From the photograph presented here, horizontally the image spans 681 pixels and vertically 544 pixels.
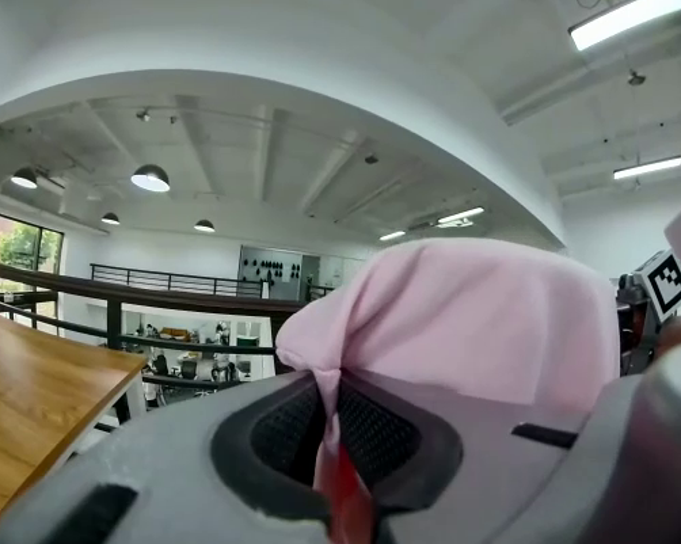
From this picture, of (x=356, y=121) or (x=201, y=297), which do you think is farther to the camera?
(x=356, y=121)

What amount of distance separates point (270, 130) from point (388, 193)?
3147 mm

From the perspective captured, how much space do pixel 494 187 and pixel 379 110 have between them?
1.473 metres

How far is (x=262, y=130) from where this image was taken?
319.5 cm

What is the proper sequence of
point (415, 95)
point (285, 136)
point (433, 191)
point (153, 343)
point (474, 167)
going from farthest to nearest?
1. point (433, 191)
2. point (285, 136)
3. point (474, 167)
4. point (415, 95)
5. point (153, 343)

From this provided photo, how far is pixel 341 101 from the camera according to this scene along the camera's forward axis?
1.016m

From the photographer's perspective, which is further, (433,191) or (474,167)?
(433,191)

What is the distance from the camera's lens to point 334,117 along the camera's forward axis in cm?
115.1

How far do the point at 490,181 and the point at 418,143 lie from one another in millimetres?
932

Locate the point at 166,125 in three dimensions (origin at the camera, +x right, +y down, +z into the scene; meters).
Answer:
(-3.137, -2.697, 2.476)

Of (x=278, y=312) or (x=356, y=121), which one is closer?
(x=278, y=312)

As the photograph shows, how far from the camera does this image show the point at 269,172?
15.627ft

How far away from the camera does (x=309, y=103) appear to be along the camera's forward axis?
1029 mm

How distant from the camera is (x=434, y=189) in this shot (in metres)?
4.558

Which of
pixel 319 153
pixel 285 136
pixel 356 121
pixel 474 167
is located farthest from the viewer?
pixel 319 153

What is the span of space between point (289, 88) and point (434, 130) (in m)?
1.127

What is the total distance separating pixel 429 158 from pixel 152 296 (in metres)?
2.069

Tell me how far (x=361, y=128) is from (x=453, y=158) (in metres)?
0.807

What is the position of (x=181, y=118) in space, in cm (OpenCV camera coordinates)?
(-263.0, -259.1, 234.5)

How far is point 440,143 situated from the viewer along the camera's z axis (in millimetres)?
1359

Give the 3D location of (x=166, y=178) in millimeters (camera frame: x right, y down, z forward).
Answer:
(-2256, -1230, 1993)

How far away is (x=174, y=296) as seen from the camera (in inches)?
30.30

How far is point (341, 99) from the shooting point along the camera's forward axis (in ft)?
3.326
